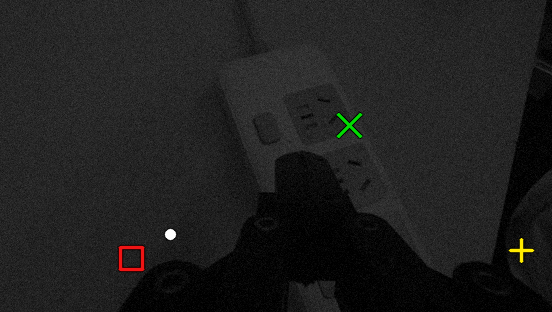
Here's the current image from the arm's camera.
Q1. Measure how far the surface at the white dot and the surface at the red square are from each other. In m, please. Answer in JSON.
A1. {"result_m": 0.024}

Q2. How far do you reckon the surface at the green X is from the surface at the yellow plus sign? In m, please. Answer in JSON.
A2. {"result_m": 0.244}

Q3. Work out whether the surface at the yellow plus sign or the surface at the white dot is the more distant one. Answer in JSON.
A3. {"result": "surface at the yellow plus sign"}

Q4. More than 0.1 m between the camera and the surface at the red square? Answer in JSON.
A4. {"result": true}

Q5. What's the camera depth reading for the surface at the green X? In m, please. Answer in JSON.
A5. {"result_m": 0.173}

